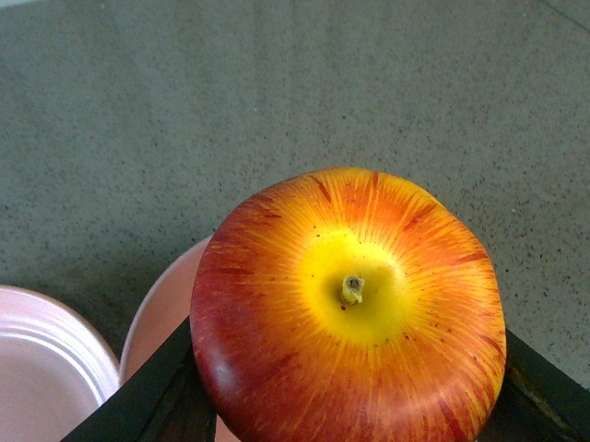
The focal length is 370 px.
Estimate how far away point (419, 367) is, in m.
0.063
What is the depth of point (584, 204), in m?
0.265
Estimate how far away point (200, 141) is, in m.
0.283
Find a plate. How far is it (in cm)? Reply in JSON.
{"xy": [58, 366], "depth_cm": 18.3}
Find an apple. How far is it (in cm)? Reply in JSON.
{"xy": [347, 318], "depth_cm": 6.9}
